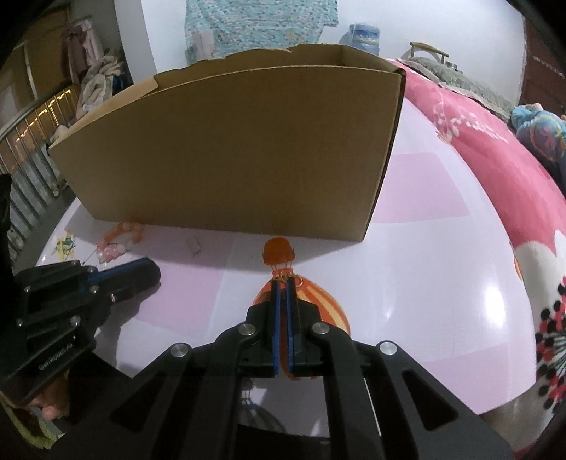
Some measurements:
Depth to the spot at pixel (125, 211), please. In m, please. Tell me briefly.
Its depth is about 0.165 metres.
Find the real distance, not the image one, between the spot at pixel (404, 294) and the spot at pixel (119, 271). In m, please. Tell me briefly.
Around 0.178 metres, point to point.
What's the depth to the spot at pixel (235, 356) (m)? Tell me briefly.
0.065 metres.
